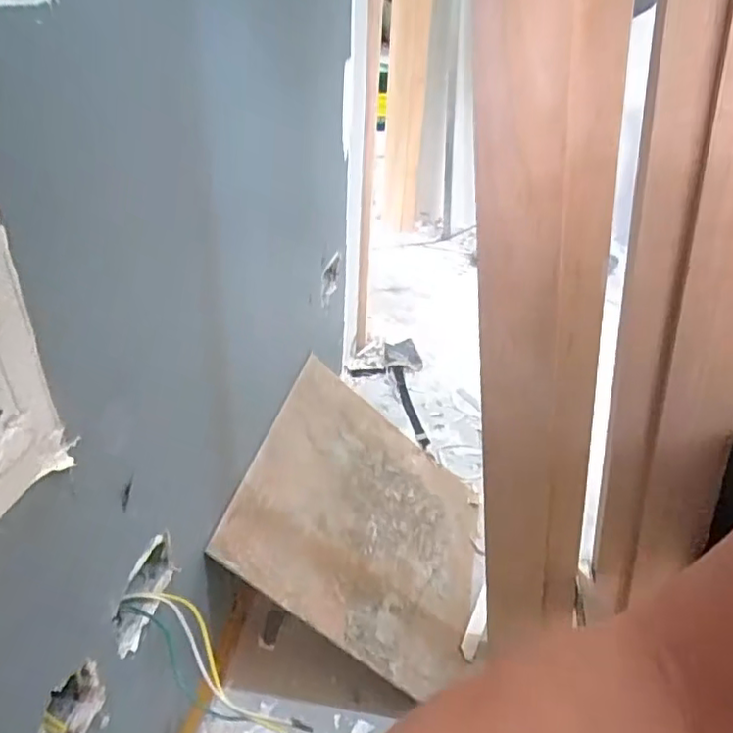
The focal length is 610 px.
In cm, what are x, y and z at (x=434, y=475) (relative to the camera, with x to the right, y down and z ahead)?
(12.7, 20.4, 113.2)

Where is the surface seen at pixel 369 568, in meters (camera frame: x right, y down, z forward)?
(0.005, 0.297, 0.891)

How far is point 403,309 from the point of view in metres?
1.780

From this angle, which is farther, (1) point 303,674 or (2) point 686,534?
(1) point 303,674

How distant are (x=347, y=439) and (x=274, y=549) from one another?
0.276 metres

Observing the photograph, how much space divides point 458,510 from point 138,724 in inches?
24.33

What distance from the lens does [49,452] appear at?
0.406 m

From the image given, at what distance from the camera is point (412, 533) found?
1010mm

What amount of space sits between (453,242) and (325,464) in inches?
62.63

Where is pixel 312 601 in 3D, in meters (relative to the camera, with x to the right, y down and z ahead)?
(-0.070, 0.304, 0.786)

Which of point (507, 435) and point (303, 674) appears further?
point (303, 674)

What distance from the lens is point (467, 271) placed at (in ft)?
6.505

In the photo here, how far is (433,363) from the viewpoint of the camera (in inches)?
63.02

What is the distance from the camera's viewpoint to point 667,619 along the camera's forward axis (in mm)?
216

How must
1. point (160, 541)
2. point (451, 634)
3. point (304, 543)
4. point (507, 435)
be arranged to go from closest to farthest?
point (160, 541) → point (507, 435) → point (304, 543) → point (451, 634)

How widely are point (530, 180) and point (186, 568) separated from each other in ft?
3.425

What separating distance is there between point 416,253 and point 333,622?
181.1 cm

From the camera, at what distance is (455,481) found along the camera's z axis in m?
1.172

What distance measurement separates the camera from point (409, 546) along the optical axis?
3.235ft

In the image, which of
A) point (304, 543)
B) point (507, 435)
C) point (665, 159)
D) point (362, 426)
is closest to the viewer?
point (665, 159)

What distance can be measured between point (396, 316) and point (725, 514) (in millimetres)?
1159

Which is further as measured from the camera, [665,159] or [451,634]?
[451,634]

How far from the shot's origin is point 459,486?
3.844ft
